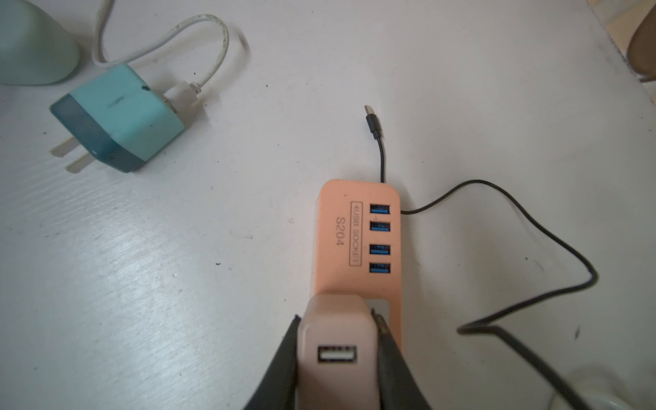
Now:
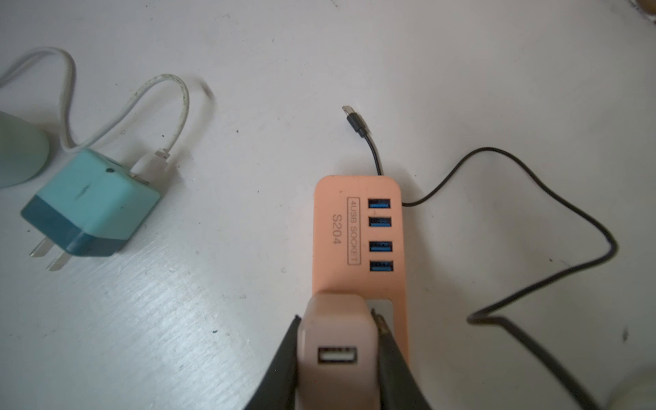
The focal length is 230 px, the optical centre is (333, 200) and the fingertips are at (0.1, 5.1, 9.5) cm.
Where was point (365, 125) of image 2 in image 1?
[380, 128]
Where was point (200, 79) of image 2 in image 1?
[238, 30]
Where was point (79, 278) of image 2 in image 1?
[91, 189]
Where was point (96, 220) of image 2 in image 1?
[125, 131]
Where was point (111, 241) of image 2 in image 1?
[133, 157]
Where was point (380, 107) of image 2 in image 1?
[393, 119]
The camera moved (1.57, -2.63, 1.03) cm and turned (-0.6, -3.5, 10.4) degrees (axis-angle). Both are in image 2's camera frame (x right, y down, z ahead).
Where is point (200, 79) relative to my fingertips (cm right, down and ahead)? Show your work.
In image 1: (238, 30)
Lens distortion: small, but non-square pixels can throw off triangulation
Depth ≈ 16.9 cm
Right of the camera ≈ -9.8 cm
Down from the camera ≈ -8.4 cm
From the fingertips = (right, down, depth) - fingertips = (-9.8, -8.4, 16.9) - (0.1, 5.1, 9.5) = (-9.9, -13.5, 7.4) cm
Is that point where the fingertips would close? no
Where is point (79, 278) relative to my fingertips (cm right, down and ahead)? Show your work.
In image 1: (91, 189)
Lens distortion: small, but non-square pixels can throw off triangulation
Depth ≈ 14.0 cm
Right of the camera ≈ -15.5 cm
Down from the camera ≈ 4.4 cm
From the fingertips = (right, down, depth) - fingertips = (-15.5, 4.4, 14.0) - (0.1, 5.1, 9.5) = (-15.6, -0.7, 4.5) cm
Is that point where the fingertips would close? no
